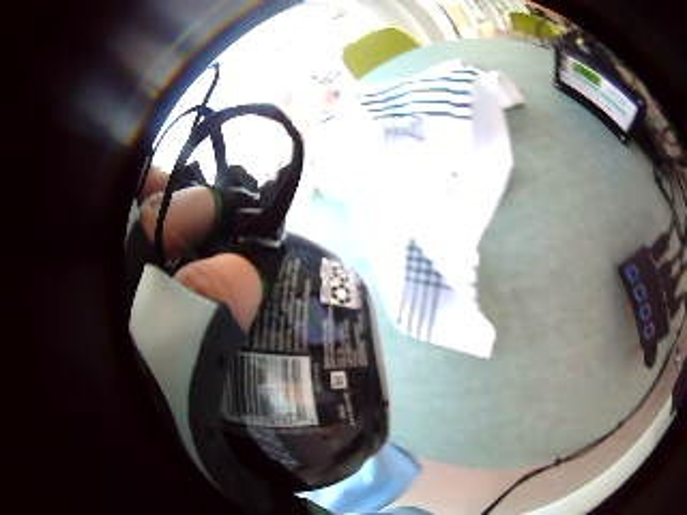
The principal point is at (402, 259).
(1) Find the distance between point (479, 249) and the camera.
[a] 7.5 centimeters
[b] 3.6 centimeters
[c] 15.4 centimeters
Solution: c
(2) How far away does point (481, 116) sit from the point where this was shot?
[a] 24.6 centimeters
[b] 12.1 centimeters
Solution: b
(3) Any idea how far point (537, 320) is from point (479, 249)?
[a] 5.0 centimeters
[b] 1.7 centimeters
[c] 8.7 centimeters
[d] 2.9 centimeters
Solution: c
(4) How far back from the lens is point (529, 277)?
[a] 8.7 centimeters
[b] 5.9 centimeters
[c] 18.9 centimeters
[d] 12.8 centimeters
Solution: d
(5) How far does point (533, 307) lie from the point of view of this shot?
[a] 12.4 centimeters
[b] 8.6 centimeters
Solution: a
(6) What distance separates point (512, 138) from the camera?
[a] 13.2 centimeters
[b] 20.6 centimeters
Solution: a
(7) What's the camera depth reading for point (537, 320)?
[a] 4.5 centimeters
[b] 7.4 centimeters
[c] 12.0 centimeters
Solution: c
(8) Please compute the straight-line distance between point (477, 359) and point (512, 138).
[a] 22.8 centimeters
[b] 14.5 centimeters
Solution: a
